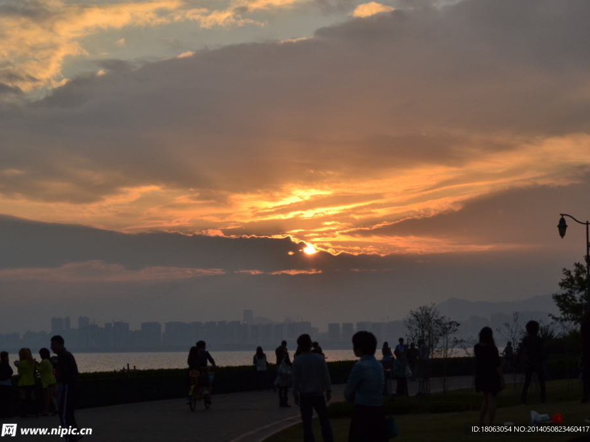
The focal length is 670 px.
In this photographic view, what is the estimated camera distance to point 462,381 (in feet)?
113

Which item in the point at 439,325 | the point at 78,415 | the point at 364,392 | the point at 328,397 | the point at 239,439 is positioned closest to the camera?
the point at 364,392

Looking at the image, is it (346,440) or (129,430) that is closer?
(346,440)

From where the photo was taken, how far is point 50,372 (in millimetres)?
19119

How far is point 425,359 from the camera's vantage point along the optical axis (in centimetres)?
2556

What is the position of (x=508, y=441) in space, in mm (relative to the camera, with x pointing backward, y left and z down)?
(-10965, -3486, 3594)

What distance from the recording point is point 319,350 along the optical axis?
23387mm

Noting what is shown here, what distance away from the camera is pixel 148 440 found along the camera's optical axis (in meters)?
13.8

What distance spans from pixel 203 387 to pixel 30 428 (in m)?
5.78

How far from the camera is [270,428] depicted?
51.6 ft

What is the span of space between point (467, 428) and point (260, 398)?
1413cm

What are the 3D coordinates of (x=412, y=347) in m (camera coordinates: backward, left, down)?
(-30.11, -5.26, 5.67)

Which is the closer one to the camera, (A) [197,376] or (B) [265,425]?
(B) [265,425]

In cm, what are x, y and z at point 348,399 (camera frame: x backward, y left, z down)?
(-813, -64, 217)

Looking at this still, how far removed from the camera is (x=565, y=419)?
12.8m

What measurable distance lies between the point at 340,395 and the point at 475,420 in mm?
12109

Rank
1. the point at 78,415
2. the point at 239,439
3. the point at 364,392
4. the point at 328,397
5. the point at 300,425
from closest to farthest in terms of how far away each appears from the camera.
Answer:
the point at 364,392 → the point at 328,397 → the point at 239,439 → the point at 300,425 → the point at 78,415

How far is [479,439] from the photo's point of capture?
1137cm

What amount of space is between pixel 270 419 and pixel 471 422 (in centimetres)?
607

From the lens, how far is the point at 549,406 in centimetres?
1518

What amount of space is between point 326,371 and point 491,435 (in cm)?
316

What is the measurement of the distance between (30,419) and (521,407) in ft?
44.0

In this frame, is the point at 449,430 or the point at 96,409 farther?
the point at 96,409
